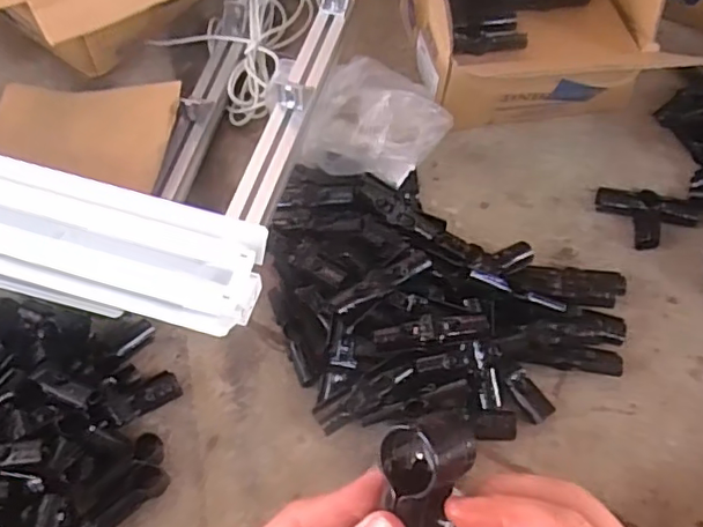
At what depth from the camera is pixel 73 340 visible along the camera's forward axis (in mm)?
772

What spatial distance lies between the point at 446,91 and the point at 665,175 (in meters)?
0.357

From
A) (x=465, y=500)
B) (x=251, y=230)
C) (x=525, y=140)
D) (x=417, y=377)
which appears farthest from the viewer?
(x=525, y=140)

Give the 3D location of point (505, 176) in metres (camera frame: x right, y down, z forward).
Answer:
(0.234, -0.133, 1.005)

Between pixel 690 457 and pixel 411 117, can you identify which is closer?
pixel 690 457

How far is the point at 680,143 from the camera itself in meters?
1.039

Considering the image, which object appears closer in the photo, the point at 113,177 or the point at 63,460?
the point at 63,460

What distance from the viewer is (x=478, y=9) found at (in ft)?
3.409

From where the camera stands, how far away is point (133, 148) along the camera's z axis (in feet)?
3.067

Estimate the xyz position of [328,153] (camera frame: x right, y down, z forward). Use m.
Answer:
(-0.031, -0.153, 0.919)

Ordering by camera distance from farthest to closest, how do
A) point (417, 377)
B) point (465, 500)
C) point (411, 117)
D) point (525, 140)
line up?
point (525, 140)
point (411, 117)
point (417, 377)
point (465, 500)

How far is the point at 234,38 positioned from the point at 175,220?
0.465m

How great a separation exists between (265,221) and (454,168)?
0.355 metres

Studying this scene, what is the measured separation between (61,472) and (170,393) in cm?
14.1

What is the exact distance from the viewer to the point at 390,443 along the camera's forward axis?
0.950ft

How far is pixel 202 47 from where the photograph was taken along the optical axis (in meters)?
1.110

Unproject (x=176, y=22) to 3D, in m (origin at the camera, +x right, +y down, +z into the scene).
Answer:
(-0.307, -0.422, 1.158)

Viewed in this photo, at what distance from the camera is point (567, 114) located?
1102 mm

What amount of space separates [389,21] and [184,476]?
79.9cm

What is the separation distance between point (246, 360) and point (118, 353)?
153 mm

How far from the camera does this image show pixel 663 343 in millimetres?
852

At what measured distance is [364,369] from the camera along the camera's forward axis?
30.63 inches

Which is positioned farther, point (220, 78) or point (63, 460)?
point (220, 78)
